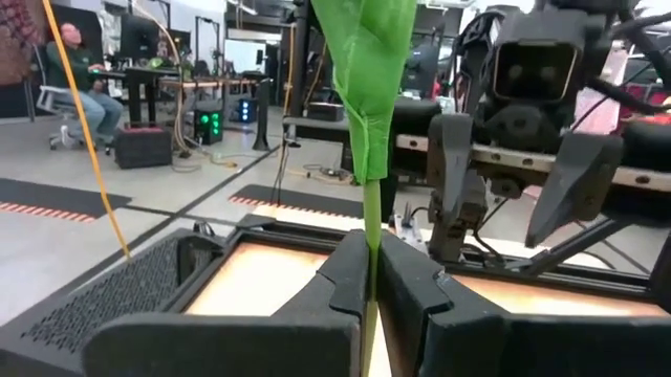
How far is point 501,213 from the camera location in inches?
135.85

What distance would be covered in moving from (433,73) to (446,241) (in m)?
3.206

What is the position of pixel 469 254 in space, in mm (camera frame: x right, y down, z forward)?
(238, 115, 614)

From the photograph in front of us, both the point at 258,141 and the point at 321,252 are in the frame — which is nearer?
the point at 321,252

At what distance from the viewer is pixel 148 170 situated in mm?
3458

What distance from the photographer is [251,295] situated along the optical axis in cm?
46.7

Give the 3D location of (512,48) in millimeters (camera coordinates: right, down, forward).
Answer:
(108, -89, 209)

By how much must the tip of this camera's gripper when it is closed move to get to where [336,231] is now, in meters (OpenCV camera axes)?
(-0.014, 0.057, 0.540)

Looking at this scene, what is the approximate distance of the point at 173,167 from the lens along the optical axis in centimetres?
363.5

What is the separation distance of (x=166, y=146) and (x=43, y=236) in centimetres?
161.5

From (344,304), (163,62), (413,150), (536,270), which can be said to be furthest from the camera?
(163,62)

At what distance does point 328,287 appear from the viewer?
0.068 m

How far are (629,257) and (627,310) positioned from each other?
295.0cm

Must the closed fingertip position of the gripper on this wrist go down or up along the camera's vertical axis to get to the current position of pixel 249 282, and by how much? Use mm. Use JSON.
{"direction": "down", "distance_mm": 113}

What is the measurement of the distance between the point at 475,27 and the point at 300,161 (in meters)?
3.918

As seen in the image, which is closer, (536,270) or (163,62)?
(536,270)

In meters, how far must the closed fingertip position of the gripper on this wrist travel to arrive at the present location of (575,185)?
0.152

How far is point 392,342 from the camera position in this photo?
8.2cm

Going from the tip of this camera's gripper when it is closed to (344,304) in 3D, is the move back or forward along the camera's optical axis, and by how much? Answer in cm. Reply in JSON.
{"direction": "back", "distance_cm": 4.8}

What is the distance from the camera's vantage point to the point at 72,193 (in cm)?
273.9

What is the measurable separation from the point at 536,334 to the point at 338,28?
3.01 inches

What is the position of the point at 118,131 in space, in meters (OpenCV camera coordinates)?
(-2.128, -0.587, 3.267)

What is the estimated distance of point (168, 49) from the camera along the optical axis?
3.773 m

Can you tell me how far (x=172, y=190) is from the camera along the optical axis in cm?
305.4

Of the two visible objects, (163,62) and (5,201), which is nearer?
(5,201)

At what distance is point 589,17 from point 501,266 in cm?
45.9

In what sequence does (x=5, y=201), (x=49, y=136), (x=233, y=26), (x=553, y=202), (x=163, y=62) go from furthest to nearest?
(x=233, y=26) > (x=49, y=136) > (x=163, y=62) > (x=5, y=201) > (x=553, y=202)
